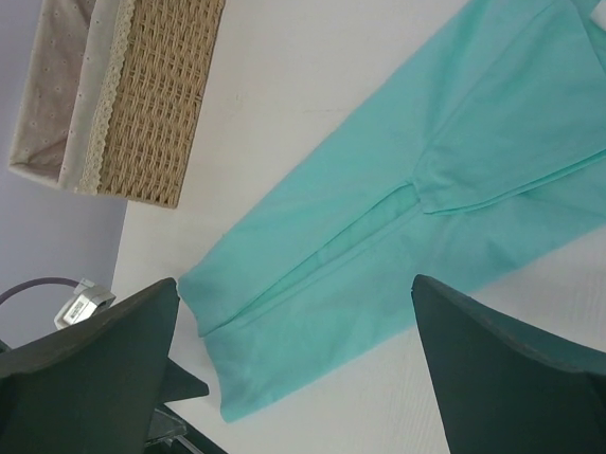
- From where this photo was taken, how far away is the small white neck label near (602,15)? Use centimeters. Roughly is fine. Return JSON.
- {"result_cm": 33}
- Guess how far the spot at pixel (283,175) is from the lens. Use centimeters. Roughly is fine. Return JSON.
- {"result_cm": 53}
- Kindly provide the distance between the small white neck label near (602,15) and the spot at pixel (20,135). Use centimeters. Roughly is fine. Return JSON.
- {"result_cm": 80}
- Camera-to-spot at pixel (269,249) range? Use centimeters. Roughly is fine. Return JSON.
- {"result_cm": 52}
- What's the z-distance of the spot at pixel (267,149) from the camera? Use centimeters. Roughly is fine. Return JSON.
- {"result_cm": 55}
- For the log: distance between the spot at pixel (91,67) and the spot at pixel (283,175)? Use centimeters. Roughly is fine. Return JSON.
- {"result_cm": 28}
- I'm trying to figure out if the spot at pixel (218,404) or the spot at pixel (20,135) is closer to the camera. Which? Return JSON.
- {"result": "spot at pixel (218,404)"}
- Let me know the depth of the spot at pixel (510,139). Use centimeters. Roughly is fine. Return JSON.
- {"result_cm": 36}
